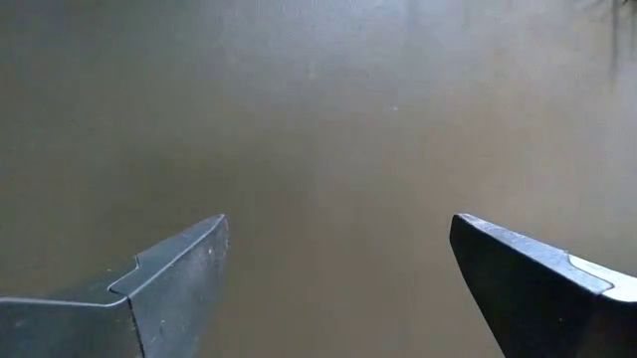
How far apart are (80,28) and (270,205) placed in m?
0.15

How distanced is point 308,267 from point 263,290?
3.3 centimetres

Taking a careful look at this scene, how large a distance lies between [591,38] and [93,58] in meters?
0.43

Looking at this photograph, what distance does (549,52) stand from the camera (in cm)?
29.8

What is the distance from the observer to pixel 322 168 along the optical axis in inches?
8.84

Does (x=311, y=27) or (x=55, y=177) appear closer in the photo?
(x=55, y=177)

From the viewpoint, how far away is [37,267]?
17.1 cm

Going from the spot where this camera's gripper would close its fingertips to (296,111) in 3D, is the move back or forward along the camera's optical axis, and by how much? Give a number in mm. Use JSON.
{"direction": "forward", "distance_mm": 109}

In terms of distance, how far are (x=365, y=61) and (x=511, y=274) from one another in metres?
0.19

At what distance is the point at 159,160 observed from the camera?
0.19 meters

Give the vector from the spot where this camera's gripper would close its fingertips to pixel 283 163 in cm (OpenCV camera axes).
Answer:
(-3.3, -3.0, 10.6)

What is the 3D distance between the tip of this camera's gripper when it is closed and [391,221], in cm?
14.1

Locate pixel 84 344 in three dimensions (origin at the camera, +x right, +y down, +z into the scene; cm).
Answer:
(-3.6, 2.5, 4.9)

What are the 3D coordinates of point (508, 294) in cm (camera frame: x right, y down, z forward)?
(4.8, 2.9, 8.1)

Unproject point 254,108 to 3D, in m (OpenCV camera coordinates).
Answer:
(-0.041, -0.046, 0.209)

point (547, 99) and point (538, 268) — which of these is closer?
point (538, 268)

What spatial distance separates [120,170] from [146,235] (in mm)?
40

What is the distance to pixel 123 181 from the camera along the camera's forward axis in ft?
0.60

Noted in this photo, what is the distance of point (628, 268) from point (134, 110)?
0.47 meters

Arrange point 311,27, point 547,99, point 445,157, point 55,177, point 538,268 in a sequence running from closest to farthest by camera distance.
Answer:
point 538,268
point 55,177
point 311,27
point 445,157
point 547,99

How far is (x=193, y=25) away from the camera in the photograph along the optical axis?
0.20 meters

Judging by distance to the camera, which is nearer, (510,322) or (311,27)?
(510,322)

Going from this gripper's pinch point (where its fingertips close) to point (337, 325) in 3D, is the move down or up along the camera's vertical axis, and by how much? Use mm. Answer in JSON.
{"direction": "down", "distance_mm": 84}

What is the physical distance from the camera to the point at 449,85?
10.23 inches

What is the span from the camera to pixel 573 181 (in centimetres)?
30.9

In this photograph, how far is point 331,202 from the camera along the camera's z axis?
226 millimetres

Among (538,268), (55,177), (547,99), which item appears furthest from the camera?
(547,99)
